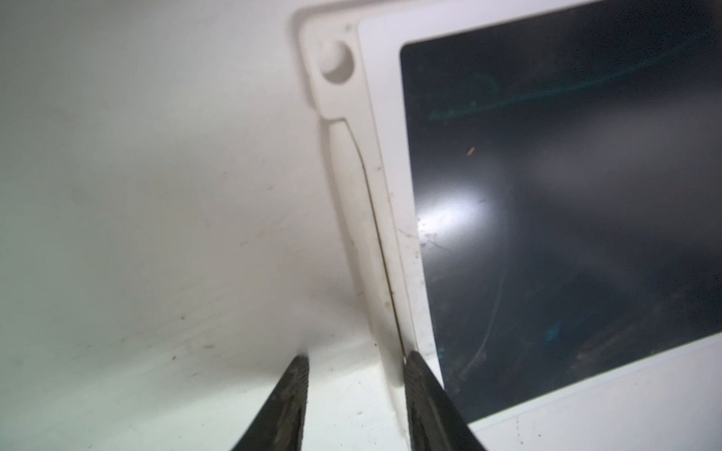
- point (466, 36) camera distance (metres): 0.07
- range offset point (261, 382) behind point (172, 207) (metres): 0.02
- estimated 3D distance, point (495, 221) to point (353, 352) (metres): 0.06
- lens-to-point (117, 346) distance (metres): 0.07
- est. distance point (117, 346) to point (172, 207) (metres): 0.05
